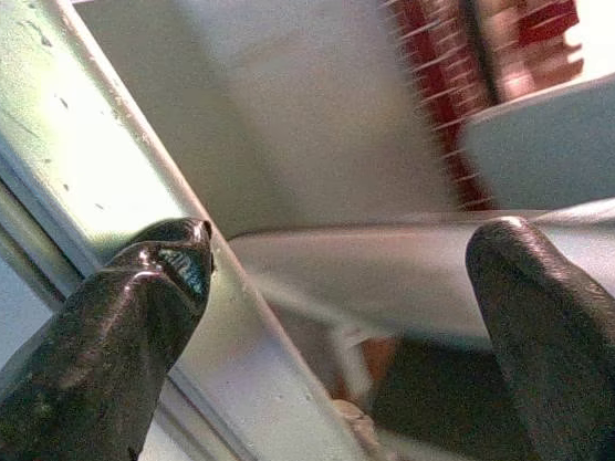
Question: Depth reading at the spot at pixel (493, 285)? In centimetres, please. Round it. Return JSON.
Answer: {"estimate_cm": 9}

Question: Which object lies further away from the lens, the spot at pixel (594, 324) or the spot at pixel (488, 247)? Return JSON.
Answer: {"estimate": "spot at pixel (488, 247)"}

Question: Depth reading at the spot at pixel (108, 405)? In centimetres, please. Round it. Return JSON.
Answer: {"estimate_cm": 6}

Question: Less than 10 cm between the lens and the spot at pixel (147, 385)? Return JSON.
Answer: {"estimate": true}

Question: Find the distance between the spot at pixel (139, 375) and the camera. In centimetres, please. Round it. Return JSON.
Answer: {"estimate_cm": 7}

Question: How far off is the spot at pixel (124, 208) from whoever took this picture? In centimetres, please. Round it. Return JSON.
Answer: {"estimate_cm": 9}

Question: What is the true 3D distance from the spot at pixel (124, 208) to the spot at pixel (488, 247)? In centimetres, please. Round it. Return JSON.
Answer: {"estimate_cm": 8}

